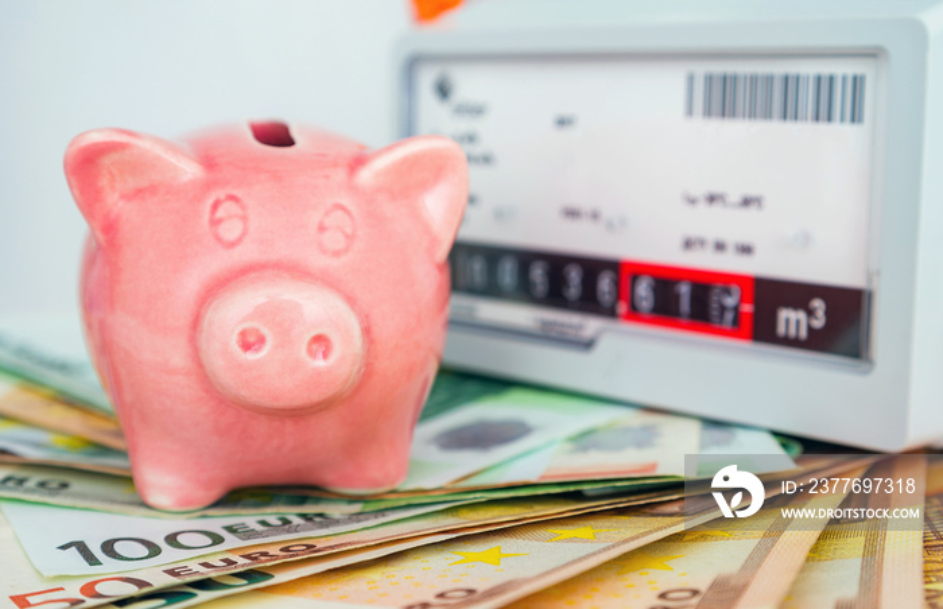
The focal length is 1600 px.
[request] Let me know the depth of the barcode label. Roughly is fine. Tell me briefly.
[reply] It's about 300 mm away.
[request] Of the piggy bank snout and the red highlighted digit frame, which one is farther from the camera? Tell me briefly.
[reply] the red highlighted digit frame
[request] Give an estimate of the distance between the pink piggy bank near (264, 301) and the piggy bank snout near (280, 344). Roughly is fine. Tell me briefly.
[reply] My estimate is 7 mm.
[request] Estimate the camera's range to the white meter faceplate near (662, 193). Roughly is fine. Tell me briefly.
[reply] About 317 mm from the camera.
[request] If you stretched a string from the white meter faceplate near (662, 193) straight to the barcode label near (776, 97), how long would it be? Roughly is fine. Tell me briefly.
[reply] Straight line: 31 mm.
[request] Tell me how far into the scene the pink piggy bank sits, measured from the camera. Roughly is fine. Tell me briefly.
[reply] Around 248 mm.
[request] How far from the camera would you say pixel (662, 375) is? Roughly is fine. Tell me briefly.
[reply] Estimated at 319 mm.
